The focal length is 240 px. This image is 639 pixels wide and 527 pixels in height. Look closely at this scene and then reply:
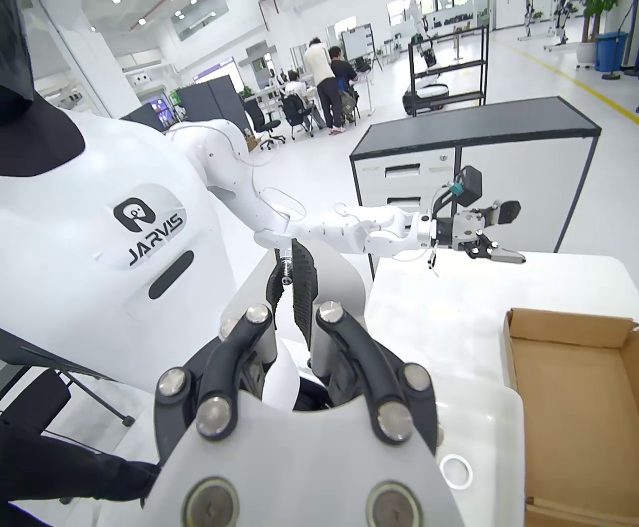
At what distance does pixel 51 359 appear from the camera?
8.44 inches

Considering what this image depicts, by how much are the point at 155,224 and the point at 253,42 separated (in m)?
7.075

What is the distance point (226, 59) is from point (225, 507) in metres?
7.248

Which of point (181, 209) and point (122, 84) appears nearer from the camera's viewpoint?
point (181, 209)

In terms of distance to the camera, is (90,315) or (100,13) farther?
(100,13)

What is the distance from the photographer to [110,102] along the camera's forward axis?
3.995 metres

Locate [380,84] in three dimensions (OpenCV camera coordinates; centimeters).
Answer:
(151.6, -351.6, 477.1)

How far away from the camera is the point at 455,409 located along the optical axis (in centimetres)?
41.6

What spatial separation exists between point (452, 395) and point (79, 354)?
56.1cm

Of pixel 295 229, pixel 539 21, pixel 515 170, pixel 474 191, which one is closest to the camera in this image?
pixel 474 191

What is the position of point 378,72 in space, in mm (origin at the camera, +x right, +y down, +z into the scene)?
(1534, -3917, 4931)

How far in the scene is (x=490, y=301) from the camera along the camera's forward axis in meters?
0.546

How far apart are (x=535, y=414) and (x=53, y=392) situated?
80.05 inches

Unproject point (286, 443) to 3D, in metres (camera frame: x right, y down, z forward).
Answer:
(-0.005, 0.043, 0.054)

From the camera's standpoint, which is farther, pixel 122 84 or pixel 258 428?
pixel 122 84

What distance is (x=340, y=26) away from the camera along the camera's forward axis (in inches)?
196.06

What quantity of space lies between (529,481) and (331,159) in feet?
11.739

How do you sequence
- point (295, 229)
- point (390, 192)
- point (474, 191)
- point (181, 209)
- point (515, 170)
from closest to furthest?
point (181, 209) < point (474, 191) < point (295, 229) < point (515, 170) < point (390, 192)

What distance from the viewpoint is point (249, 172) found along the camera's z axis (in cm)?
47.8

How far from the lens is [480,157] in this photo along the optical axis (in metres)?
0.746

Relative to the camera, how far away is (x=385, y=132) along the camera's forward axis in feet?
3.369

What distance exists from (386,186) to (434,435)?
0.991 meters

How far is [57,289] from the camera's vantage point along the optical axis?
0.197m
